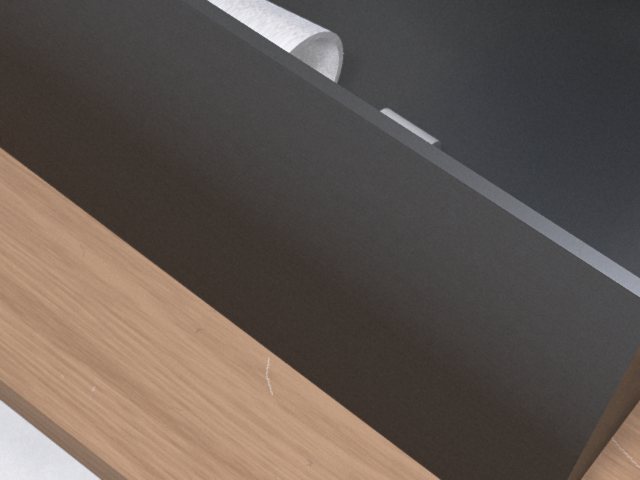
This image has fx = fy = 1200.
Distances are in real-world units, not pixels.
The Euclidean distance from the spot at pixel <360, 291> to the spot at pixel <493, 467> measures 3.1 inches.
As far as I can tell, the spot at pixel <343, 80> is 21.8 inches from the camera.
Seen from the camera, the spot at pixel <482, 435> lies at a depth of 15.9 inches.
